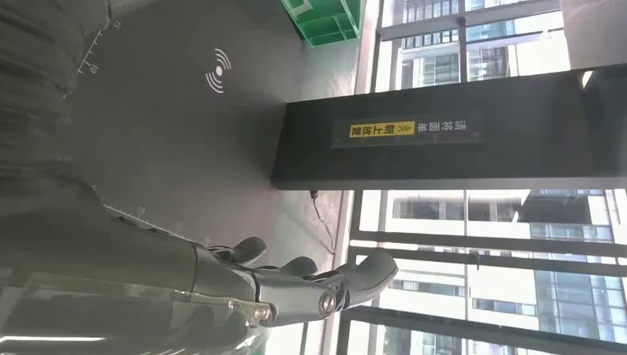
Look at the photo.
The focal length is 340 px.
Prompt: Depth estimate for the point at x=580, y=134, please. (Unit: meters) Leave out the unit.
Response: 0.398

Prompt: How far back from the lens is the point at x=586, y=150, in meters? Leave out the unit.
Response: 0.391

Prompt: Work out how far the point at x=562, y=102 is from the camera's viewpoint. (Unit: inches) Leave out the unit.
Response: 16.5

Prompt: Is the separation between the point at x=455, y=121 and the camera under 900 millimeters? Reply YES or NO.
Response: YES

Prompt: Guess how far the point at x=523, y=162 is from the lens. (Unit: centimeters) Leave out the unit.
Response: 41.0

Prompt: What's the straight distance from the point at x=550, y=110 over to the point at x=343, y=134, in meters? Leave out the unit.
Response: 0.267

